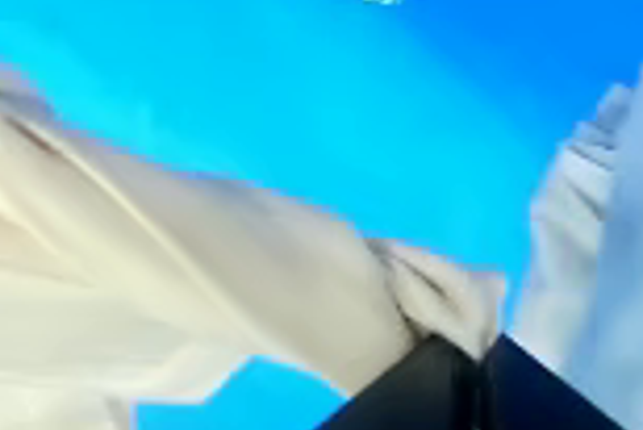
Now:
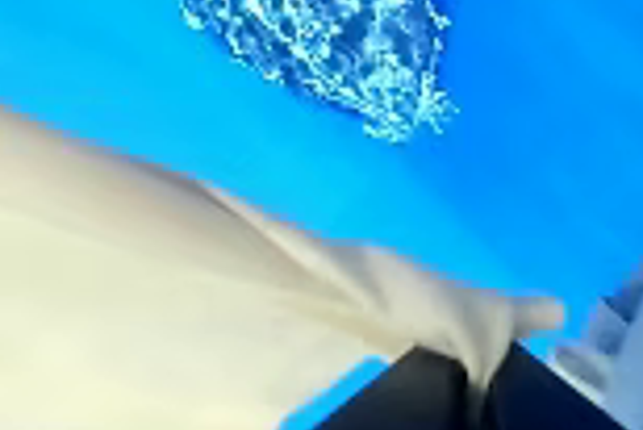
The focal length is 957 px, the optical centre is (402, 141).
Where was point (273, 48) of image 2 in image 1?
out of view
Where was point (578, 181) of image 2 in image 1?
[545, 32]
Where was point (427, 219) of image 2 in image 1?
[421, 72]
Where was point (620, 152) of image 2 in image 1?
[578, 5]
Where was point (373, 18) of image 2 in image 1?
out of view
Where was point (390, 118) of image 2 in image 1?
out of view
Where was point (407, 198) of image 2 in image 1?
[402, 54]
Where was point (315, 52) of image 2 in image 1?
out of view
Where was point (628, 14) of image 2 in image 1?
out of view
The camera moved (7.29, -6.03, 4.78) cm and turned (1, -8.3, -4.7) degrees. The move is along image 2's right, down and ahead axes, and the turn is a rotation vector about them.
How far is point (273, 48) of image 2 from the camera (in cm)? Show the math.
Match in image 1: out of view, so can't triangulate
Depth by eye ≈ 44.8 cm
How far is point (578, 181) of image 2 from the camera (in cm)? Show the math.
Match in image 1: (545, 32)
Lens distortion: small
With the camera's turn undone = (545, 32) rotated by (-1, 8.3, 4.7) degrees = (699, 64)
Shift in x = 699 - 578 = 121 px
Pixels from centre = 699 - 402 = 297 px
Depth = (focal length × move right - pixels from centre × move ahead) / shift = (957 × 7.29 - 297 × 4.78) / 121 = (6976.53 - 1419.66) / 121 = 5556.87 / 121 = 45.9 cm
